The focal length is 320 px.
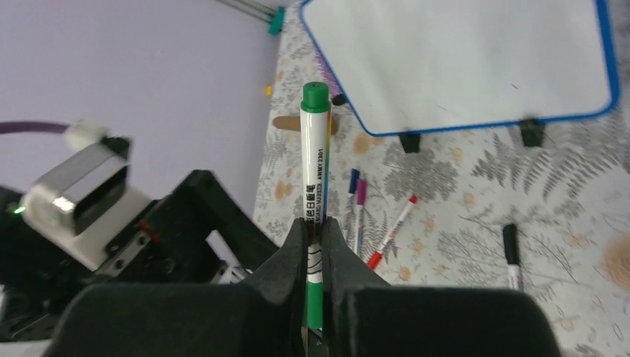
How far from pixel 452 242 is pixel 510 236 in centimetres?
7.1

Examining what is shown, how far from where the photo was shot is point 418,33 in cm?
32.8

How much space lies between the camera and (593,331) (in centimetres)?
27.4

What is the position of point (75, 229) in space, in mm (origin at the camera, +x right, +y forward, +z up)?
(-137, 180, -27)

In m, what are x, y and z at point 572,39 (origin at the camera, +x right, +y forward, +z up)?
(0.198, 0.247, 0.111)

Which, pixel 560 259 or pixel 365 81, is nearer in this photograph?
pixel 560 259

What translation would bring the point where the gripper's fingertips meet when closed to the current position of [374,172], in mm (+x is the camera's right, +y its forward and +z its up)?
(91, 362, 34)

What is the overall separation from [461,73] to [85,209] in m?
0.340

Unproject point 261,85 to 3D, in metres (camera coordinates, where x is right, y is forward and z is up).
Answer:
(-0.165, 0.934, 0.282)

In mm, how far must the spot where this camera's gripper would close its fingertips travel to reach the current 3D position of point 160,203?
138

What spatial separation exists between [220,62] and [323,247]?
87.0cm

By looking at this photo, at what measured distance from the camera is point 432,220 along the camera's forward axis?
415mm

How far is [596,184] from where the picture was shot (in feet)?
0.932

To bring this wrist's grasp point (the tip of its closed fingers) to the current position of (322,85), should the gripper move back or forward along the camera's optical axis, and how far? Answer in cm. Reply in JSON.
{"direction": "back", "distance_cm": 4.8}

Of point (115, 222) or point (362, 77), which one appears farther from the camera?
point (362, 77)

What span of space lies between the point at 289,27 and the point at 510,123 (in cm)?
65.7

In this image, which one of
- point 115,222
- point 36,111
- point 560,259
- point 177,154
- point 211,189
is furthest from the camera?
point 177,154

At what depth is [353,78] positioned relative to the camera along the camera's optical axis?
17.20 inches

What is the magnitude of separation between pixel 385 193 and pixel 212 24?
67.0 centimetres

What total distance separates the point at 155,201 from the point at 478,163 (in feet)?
1.114

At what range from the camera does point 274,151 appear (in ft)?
2.629

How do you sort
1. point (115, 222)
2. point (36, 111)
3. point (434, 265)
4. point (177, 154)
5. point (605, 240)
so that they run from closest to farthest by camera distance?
1. point (115, 222)
2. point (605, 240)
3. point (434, 265)
4. point (36, 111)
5. point (177, 154)

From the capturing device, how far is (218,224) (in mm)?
254

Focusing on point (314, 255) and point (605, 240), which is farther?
point (605, 240)

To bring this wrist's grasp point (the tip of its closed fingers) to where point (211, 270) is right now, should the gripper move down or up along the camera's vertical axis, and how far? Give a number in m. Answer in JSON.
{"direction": "down", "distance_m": 0.055}

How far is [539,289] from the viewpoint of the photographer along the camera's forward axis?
310 millimetres

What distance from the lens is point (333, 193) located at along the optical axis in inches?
23.23
